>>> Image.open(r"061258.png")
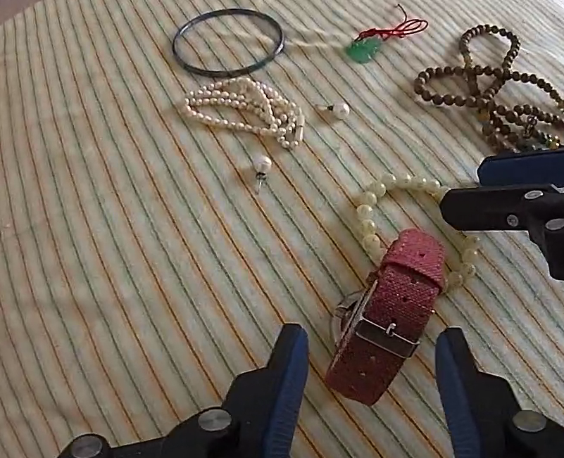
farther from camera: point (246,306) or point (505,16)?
I think point (505,16).
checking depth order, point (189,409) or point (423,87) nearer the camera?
Point (189,409) is in front.
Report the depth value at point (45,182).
About 0.201m.
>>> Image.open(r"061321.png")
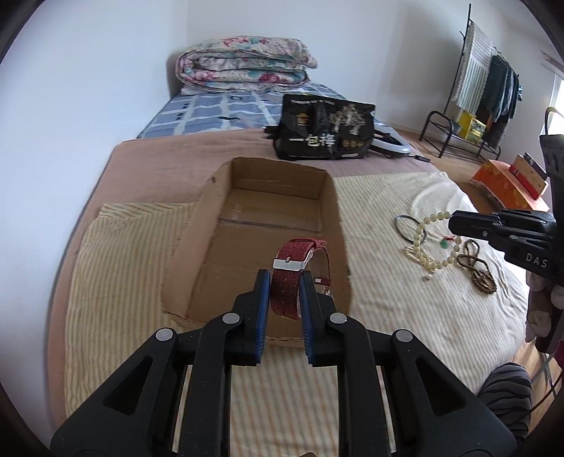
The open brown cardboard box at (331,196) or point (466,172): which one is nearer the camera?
The open brown cardboard box at (331,196) is in front.
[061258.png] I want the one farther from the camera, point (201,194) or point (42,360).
Farther: point (201,194)
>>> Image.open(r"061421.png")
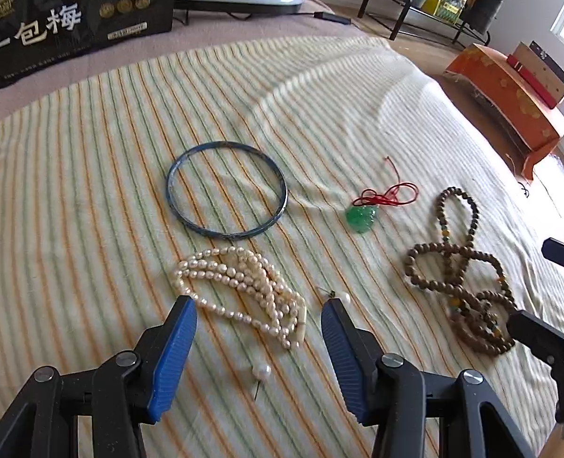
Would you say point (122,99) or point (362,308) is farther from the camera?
I think point (122,99).
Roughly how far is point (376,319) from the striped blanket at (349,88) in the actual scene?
Roughly 0.215m in a straight line.
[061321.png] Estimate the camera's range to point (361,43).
That's 1.215m.
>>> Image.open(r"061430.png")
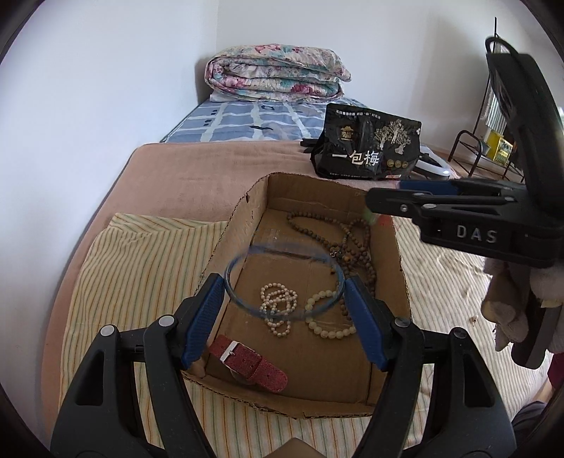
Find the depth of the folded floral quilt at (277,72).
Roughly 0.889m.
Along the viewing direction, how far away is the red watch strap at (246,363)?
The camera is 0.119m from the red watch strap at (246,363).
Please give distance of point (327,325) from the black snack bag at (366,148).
~0.338m
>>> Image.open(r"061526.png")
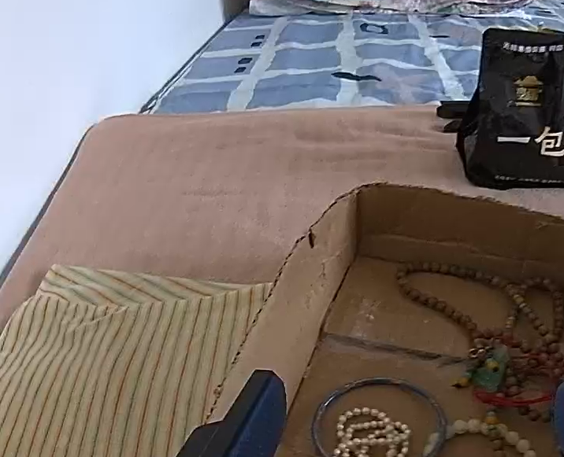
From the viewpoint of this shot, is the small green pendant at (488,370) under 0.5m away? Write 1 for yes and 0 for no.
1
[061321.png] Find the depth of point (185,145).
Somewhere near 0.477m.
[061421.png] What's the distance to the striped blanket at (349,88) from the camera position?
I'd estimate 0.255m.
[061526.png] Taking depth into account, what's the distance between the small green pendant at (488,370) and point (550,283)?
Roughly 0.092m.
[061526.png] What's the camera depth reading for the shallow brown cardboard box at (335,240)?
The shallow brown cardboard box at (335,240) sits about 0.312m away.
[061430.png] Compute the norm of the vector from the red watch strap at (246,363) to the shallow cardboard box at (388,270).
approx 0.170m
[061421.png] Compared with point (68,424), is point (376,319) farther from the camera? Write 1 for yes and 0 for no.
1
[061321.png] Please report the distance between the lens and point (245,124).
About 0.621m.
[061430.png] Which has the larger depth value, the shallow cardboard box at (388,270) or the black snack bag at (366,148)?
I'd go with the black snack bag.
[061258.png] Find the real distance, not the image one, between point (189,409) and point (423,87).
Straight line: 0.207m.
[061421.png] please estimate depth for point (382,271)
0.164m or so.
